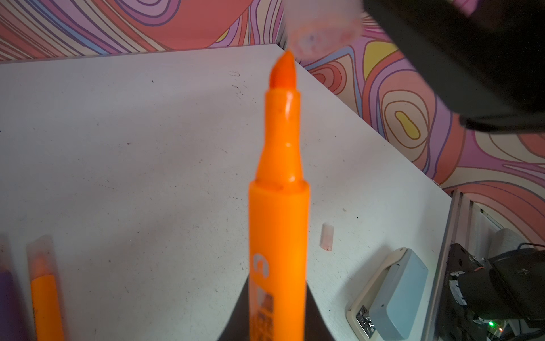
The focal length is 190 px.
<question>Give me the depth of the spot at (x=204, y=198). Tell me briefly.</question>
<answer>The distance between the lens and the spot at (x=204, y=198) is 0.286 metres.</answer>
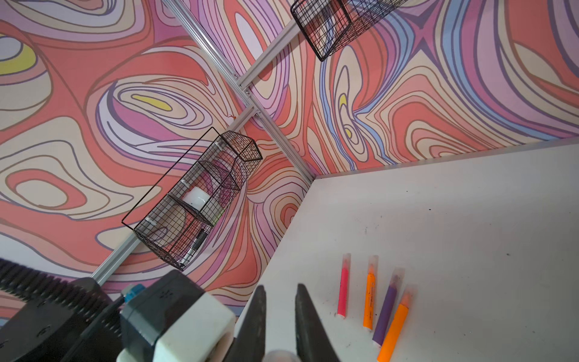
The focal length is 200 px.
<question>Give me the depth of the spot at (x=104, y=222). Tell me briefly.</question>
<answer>The distance between the lens and the spot at (x=104, y=222) is 0.509 metres.</answer>
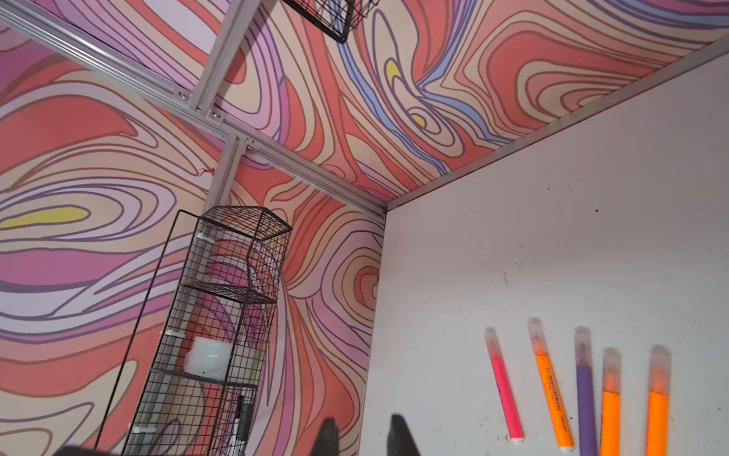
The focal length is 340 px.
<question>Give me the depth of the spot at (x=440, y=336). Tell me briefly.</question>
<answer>The distance between the lens and the spot at (x=440, y=336) is 0.575 metres.</answer>
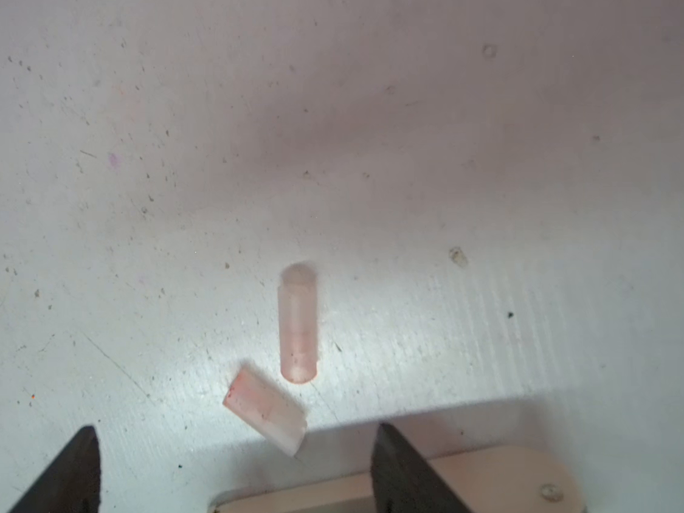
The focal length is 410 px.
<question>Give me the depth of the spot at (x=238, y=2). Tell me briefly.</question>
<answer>The distance between the lens and the spot at (x=238, y=2) is 0.151 metres.</answer>
